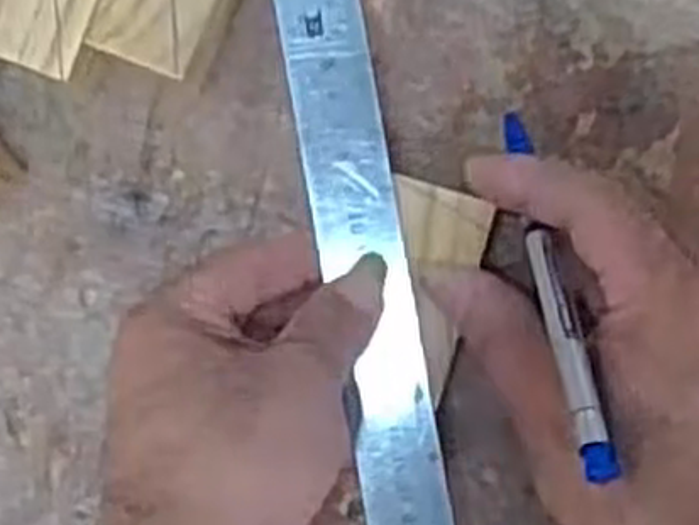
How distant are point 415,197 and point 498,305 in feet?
0.152

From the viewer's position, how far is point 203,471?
328mm

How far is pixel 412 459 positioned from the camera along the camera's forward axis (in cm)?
41.3

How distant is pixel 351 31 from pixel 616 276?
0.119m

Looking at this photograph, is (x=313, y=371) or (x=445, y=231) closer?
(x=313, y=371)

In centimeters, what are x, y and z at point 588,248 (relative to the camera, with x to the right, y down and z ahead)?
(7.0, -0.4, 37.7)

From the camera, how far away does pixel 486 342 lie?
39.5 centimetres

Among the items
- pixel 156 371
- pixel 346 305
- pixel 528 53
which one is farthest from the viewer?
pixel 528 53

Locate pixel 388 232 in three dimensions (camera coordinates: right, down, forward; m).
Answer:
(0.013, -0.010, 0.415)

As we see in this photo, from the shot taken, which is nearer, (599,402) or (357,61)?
(599,402)

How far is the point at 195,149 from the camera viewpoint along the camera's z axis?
1.501 ft

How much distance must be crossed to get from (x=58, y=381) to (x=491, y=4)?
204 mm

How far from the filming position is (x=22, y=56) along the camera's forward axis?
42.1cm

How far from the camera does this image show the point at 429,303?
1.366ft

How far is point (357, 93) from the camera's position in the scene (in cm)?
41.8

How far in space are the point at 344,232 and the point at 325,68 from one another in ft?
0.176

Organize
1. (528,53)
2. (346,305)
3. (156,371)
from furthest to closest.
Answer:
(528,53) > (346,305) > (156,371)

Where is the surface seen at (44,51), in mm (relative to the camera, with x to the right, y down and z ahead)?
(-101, -69, 421)

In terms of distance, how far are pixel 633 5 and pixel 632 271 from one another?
0.123 metres

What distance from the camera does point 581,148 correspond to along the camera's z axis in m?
0.452

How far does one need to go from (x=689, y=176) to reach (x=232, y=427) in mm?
201

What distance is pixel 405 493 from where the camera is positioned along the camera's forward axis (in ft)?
1.354

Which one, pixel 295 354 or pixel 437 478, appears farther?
pixel 437 478
